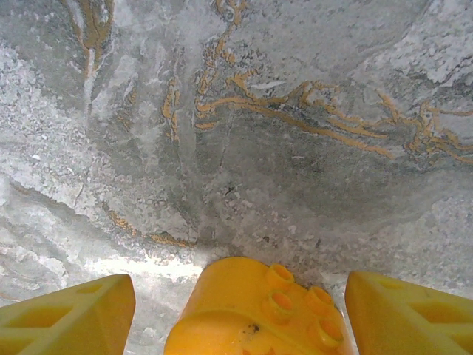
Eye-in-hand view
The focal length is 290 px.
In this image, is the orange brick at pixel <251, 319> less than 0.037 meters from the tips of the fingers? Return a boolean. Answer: True
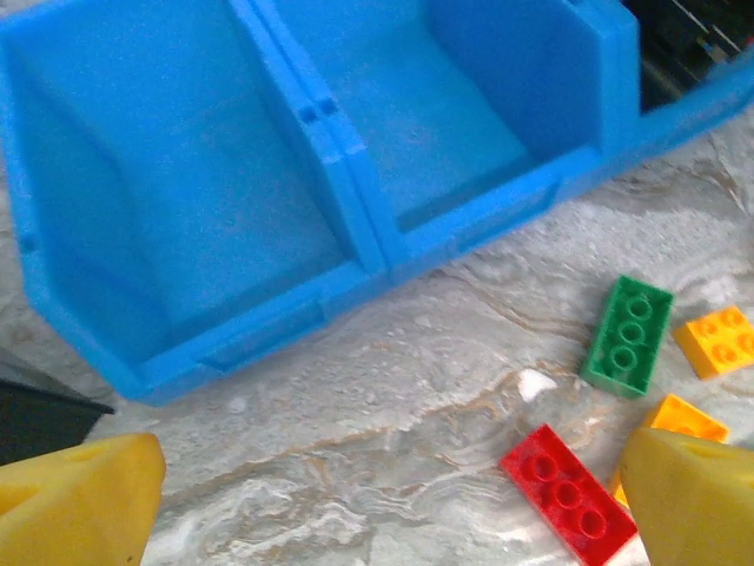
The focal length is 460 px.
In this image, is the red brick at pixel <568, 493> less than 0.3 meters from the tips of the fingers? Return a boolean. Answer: True
